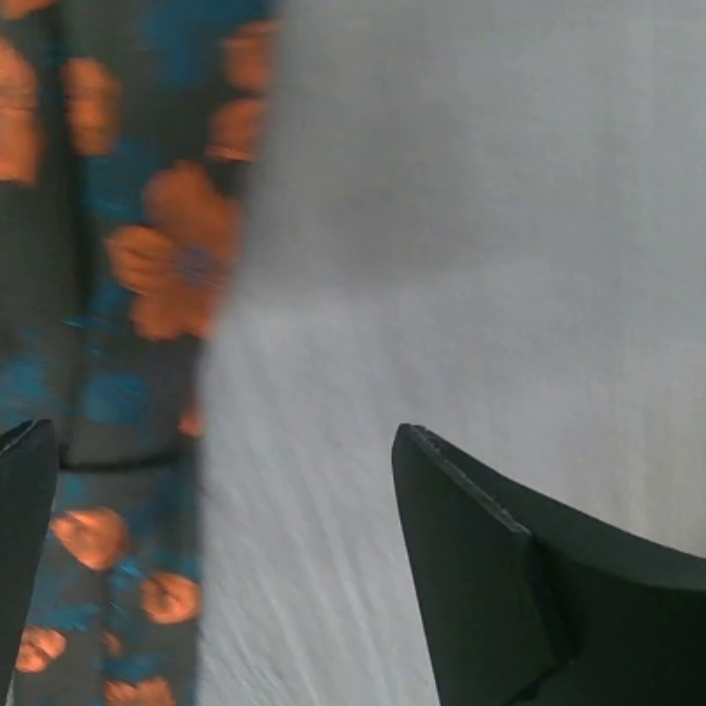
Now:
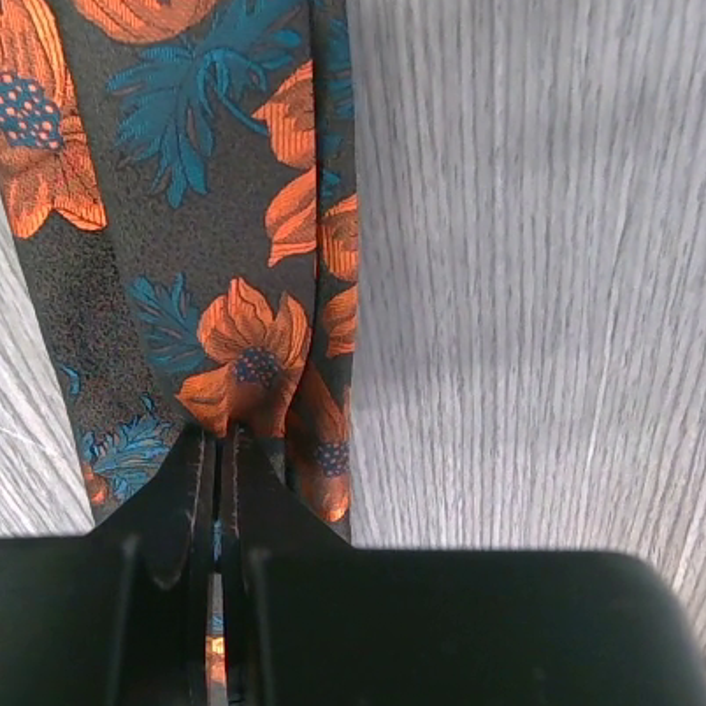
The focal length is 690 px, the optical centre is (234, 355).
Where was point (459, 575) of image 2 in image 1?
on the gripper
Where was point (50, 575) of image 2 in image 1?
on the gripper
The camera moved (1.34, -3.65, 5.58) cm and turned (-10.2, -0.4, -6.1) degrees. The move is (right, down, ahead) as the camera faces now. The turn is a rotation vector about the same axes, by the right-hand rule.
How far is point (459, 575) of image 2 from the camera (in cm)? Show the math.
Same point in image 1: it moves with the camera, so can't triangulate
Estimated depth ≈ 3.4 cm
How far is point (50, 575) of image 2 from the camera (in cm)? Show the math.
Same point in image 1: it moves with the camera, so can't triangulate
Estimated depth ≈ 3.4 cm
